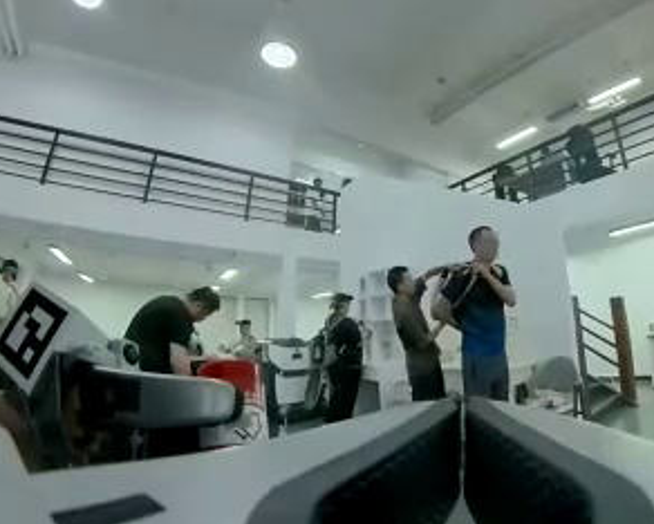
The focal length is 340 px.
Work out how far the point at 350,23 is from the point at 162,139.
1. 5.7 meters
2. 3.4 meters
2
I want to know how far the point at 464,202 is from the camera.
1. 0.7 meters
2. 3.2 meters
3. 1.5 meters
2
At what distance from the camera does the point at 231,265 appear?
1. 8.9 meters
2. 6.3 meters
2
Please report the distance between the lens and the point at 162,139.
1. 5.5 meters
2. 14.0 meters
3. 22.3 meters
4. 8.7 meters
1
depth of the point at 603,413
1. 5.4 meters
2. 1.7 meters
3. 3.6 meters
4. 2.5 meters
4
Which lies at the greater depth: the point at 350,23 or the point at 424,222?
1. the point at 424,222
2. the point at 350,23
2
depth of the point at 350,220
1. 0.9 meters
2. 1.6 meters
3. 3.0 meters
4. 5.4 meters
4
